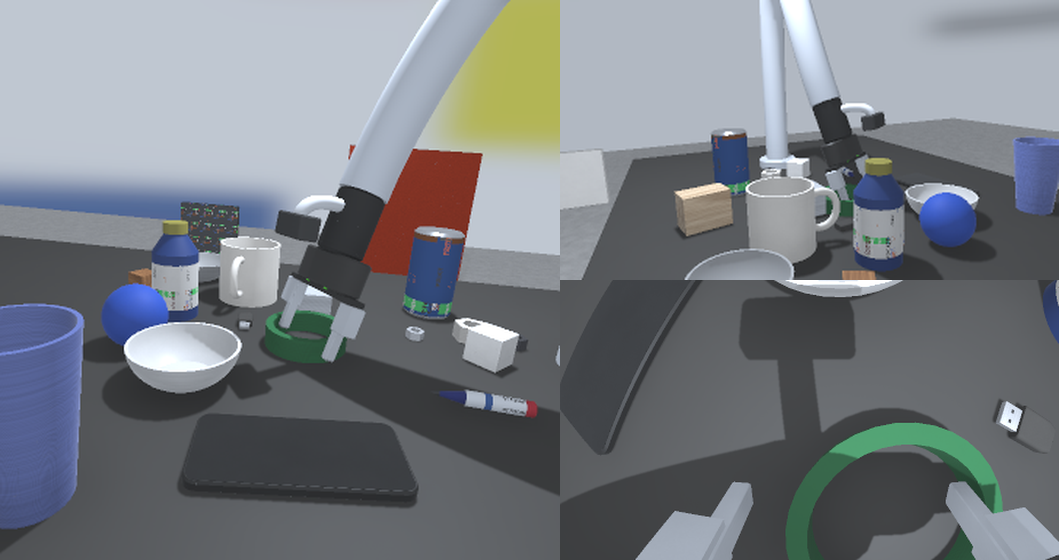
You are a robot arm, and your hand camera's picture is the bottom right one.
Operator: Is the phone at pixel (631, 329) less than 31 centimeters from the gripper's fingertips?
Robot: yes
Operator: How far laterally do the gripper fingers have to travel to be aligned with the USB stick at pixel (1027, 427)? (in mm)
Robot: It's 92 millimeters to the right.
